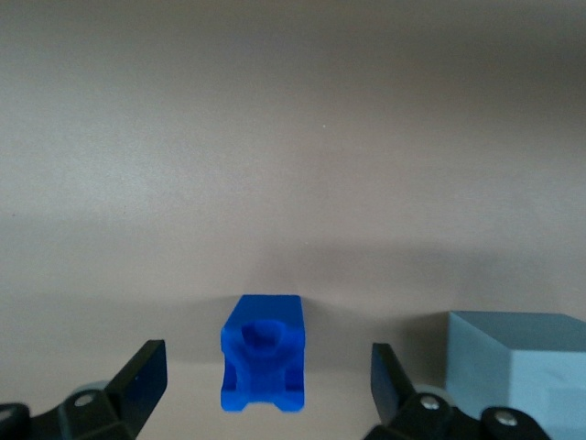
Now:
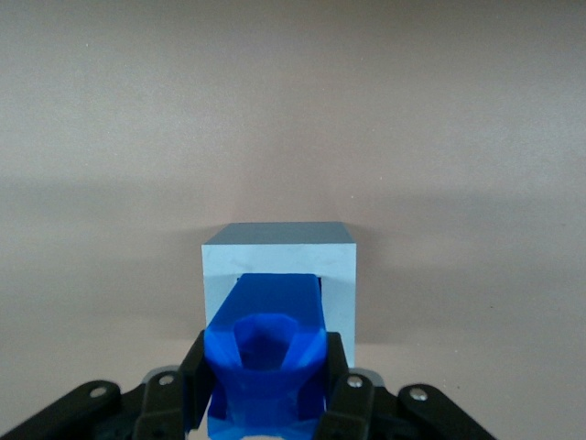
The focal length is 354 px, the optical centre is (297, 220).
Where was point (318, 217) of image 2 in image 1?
[541, 309]
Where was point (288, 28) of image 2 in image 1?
[523, 126]
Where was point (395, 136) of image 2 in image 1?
out of view
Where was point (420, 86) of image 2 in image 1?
out of view
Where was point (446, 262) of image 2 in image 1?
out of view
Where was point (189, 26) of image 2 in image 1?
[430, 117]
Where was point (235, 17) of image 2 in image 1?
[474, 113]
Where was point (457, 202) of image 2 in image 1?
out of view
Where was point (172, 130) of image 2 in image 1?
[404, 215]
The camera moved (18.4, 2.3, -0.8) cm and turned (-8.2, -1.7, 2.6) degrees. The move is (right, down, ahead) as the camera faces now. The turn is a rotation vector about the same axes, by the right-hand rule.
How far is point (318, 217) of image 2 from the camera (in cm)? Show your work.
Same point in image 1: (541, 309)
Lens distortion: small
Corrected for the turn = (541, 309) rotated by (8.2, 1.7, -2.6) degrees = (554, 247)
Disparity in x = 554 − 318 = 236 px
Pixels from centre = 554 − 297 = 257 px
Depth = (focal length × move right − pixels from centre × move ahead) ÷ disparity = (354 × 18.4 − 257 × (-0.8)) ÷ 236 = (6513.6 − (-205.6)) ÷ 236 = 6719.2 ÷ 236 = 28.5 cm
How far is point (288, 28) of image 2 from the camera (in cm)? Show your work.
Same point in image 1: (523, 126)
Lens distortion: small
Corrected for the turn = (523, 126) rotated by (8.2, 1.7, -2.6) degrees = (545, 55)
Disparity in x = 545 − 288 = 257 px
Pixels from centre = 545 − 297 = 248 px
Depth = (focal length × move right − pixels from centre × move ahead) ÷ disparity = (354 × 18.4 − 248 × (-0.8)) ÷ 257 = (6513.6 − (-198.4)) ÷ 257 = 6712 ÷ 257 = 26.1 cm
